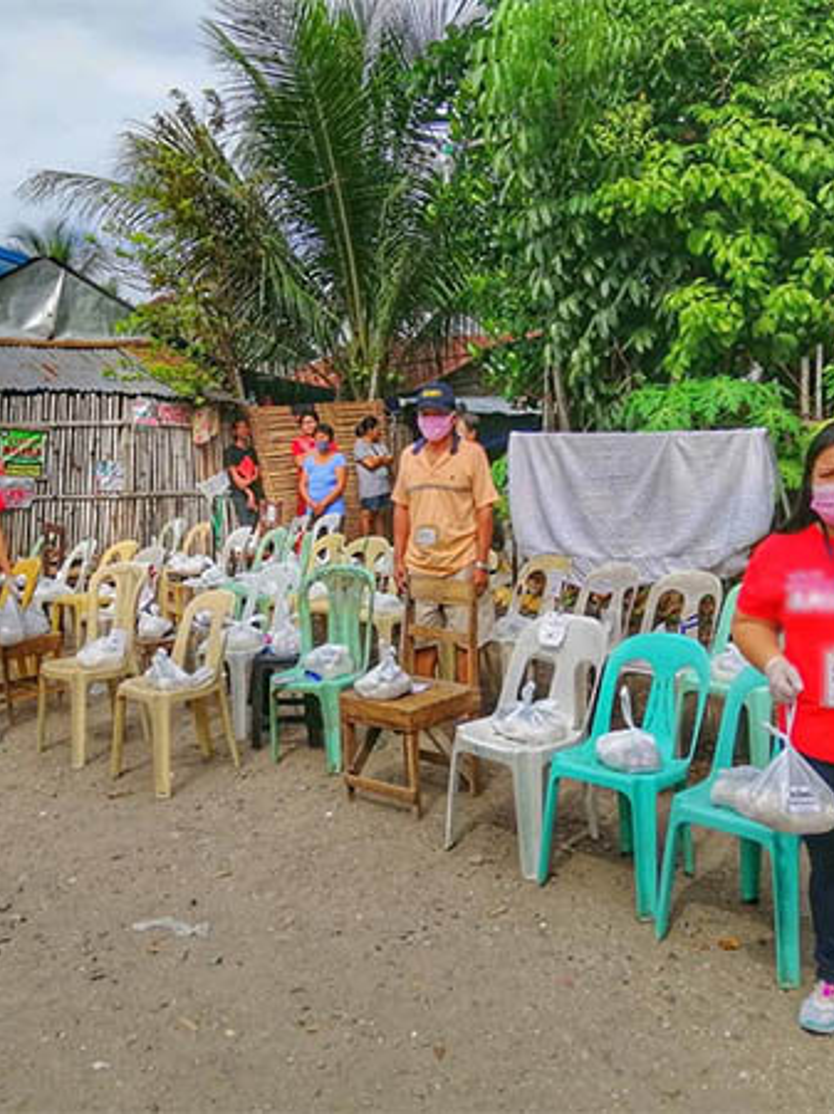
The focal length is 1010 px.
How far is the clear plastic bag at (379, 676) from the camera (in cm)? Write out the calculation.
Endpoints: (394, 648), (355, 691)
True span ≈ 27.2 cm
Span in pixels = sqrt((394 - 355)^2 + (691 - 648)^2) = 58 px
Distance from the camera = focal length * true span / span in pixels = 1010 * 27.2 / 58 = 473.7 cm
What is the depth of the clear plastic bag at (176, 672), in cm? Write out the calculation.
Endpoints: (151, 658), (210, 680)
True span ≈ 32.7 cm
Span in pixels = sqrt((210 - 151)^2 + (680 - 658)^2) = 63 px
Distance from the camera = focal length * true span / span in pixels = 1010 * 32.7 / 63 = 524.2 cm
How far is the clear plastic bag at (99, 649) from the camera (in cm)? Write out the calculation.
Endpoints: (76, 659), (127, 632)
True span ≈ 32.3 cm
Span in pixels = sqrt((127 - 76)^2 + (659 - 632)^2) = 58 px
Distance from the camera = focal length * true span / span in pixels = 1010 * 32.3 / 58 = 562.5 cm
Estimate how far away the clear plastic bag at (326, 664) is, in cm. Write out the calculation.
Endpoints: (300, 661), (353, 661)
True span ≈ 28.4 cm
Span in pixels = 353 - 300 = 53 px
Distance from the camera = focal length * true span / span in pixels = 1010 * 28.4 / 53 = 541.2 cm
